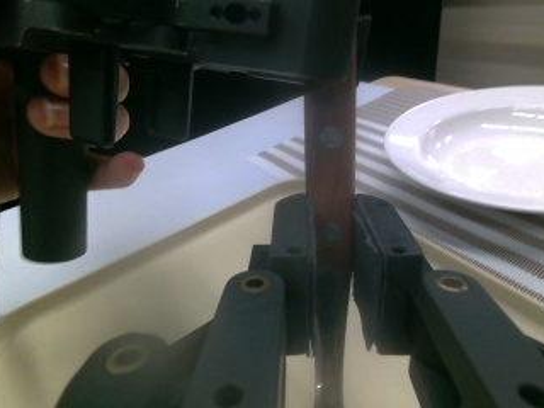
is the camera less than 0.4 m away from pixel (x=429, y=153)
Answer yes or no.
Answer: Yes.
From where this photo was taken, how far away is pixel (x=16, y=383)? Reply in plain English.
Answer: The camera is 0.220 m from pixel (x=16, y=383).
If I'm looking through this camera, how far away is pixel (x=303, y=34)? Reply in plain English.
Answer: Looks like 0.085 m.
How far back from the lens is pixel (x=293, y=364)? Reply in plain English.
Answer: Estimated at 0.192 m.
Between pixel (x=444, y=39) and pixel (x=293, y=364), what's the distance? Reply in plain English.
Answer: Roughly 1.601 m.
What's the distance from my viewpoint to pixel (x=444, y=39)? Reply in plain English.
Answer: About 1.433 m from the camera.
